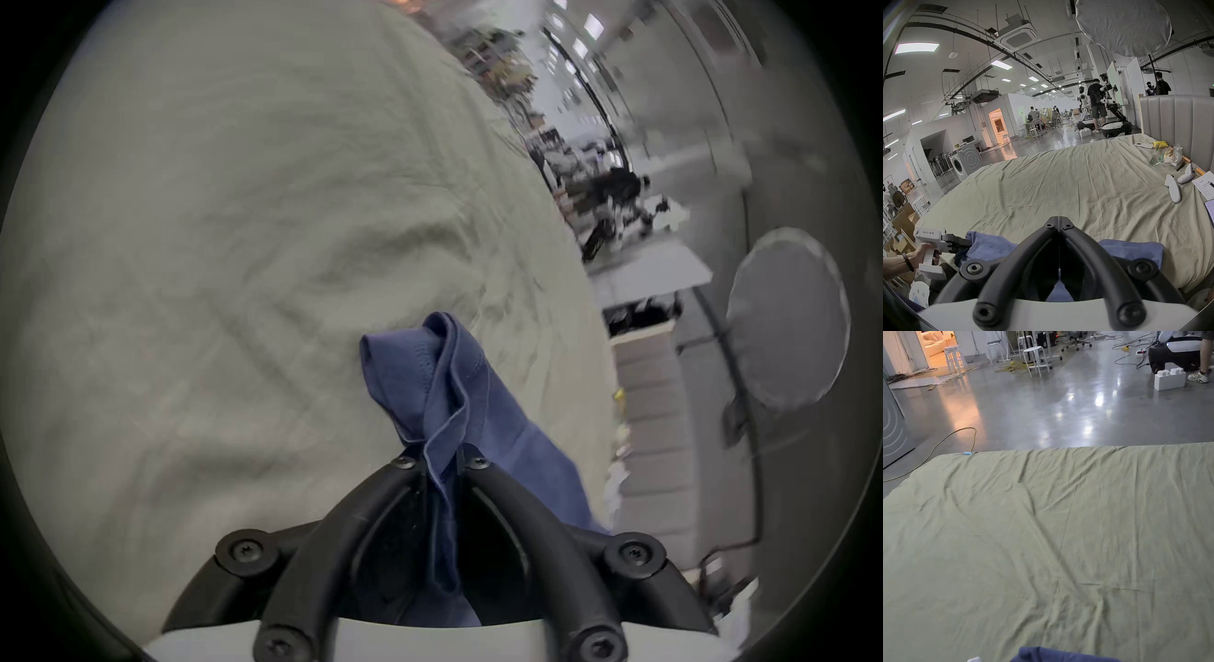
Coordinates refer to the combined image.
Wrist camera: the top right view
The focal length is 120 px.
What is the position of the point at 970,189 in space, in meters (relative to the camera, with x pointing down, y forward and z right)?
(0.197, 0.873, -0.648)

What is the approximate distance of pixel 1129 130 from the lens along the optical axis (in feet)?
7.337

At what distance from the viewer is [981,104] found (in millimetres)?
6724

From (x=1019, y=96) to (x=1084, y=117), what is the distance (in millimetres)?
5265

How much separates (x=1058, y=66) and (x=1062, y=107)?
9.300 feet

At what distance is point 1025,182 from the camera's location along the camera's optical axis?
28.61 inches

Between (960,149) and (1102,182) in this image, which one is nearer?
(1102,182)

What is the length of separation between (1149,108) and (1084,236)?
1.095 m

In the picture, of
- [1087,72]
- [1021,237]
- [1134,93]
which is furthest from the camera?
[1087,72]

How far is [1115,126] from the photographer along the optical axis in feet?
7.525

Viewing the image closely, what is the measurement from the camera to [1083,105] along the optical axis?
360.8 centimetres

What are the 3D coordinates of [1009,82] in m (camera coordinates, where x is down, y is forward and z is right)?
(-5.279, 6.406, -2.581)

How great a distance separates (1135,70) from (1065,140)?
274.6 centimetres

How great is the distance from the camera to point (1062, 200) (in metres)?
0.488

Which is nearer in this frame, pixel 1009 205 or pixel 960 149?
pixel 1009 205

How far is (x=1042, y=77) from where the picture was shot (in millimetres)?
6319

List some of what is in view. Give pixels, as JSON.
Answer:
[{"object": "padded headboard", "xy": [1200, 139]}]

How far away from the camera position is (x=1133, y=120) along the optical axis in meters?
2.833
